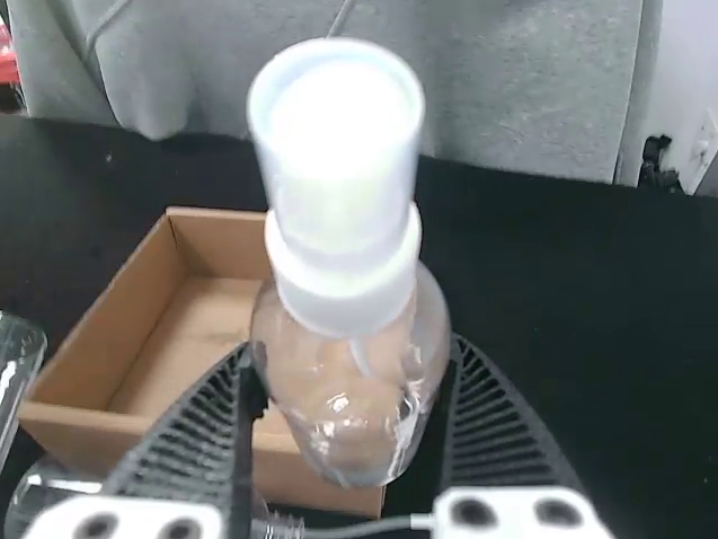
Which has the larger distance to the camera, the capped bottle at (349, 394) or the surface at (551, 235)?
the surface at (551, 235)
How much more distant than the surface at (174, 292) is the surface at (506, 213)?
~6.3 cm
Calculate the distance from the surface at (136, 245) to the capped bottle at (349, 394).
~33.1 cm
